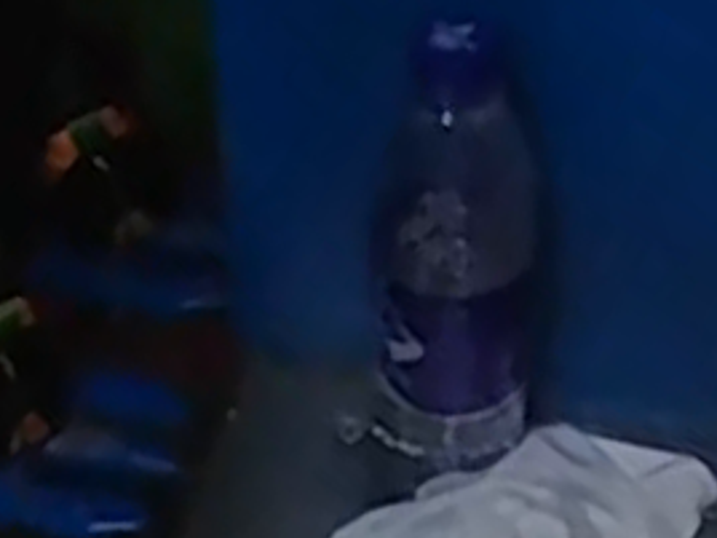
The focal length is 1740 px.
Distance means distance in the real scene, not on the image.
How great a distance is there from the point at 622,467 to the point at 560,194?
0.120 metres

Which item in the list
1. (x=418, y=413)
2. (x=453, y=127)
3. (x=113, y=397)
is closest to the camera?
(x=453, y=127)

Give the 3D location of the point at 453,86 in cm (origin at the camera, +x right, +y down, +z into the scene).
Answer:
(3.3, -6.3, 60.6)

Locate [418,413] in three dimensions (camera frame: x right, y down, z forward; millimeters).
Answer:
(25, 60, 730)

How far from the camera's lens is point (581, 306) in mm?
774

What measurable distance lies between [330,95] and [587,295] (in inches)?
7.35

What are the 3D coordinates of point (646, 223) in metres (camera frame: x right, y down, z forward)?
(0.127, -0.020, 0.774)

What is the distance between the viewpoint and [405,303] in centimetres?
66.4

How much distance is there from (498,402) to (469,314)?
5.4 centimetres

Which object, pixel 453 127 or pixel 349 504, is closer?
pixel 453 127

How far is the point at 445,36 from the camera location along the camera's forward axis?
594mm

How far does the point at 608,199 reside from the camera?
768 mm

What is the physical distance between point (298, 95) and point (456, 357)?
0.128 meters

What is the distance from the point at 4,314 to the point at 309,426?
0.506 feet

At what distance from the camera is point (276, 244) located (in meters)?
0.749

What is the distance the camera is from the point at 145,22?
726mm

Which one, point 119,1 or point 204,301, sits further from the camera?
point 204,301

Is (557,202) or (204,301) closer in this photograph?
(557,202)

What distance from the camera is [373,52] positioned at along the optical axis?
608 millimetres

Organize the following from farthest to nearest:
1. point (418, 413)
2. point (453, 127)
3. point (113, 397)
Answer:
point (113, 397), point (418, 413), point (453, 127)

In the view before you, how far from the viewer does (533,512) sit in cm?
72.1

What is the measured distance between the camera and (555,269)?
753 millimetres
